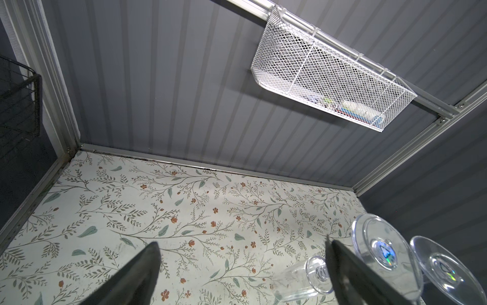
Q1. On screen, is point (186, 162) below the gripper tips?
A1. No

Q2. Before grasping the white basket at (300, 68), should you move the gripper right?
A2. Yes

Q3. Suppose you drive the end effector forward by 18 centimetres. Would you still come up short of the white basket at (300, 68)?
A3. Yes

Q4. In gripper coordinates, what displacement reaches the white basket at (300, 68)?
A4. Right 11.3 centimetres, up 7.7 centimetres, forward 29.8 centimetres

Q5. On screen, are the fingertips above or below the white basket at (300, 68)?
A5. Below

